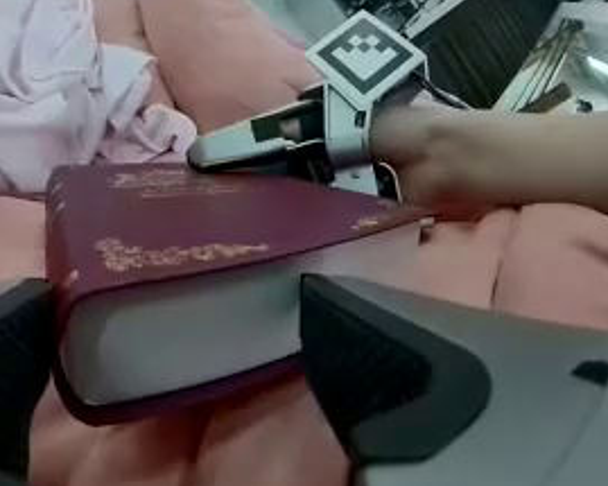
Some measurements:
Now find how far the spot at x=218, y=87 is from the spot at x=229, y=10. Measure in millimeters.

Close to 130 mm.

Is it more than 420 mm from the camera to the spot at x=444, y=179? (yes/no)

no

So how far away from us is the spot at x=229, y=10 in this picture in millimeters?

I'd say 423 mm.

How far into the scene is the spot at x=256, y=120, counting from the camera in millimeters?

Close to 250 mm.

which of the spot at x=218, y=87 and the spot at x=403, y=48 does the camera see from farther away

Probably the spot at x=218, y=87.

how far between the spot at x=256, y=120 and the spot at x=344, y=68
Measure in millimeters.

It comes to 77 mm.

